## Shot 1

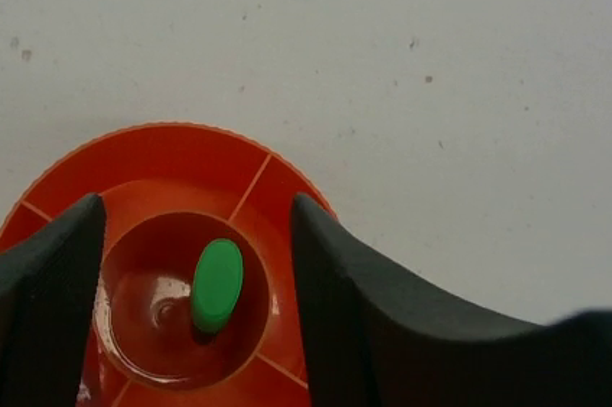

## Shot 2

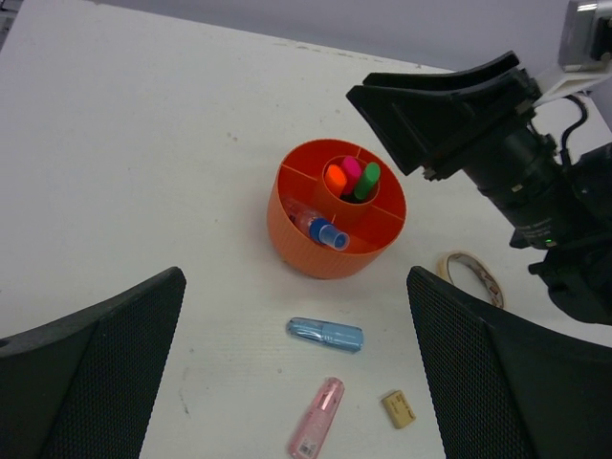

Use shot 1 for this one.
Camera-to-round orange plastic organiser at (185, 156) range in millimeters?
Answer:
about 246 mm
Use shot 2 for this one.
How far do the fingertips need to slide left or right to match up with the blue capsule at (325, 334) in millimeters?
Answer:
right 24 mm
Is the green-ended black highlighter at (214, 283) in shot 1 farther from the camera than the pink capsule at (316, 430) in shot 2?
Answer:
no
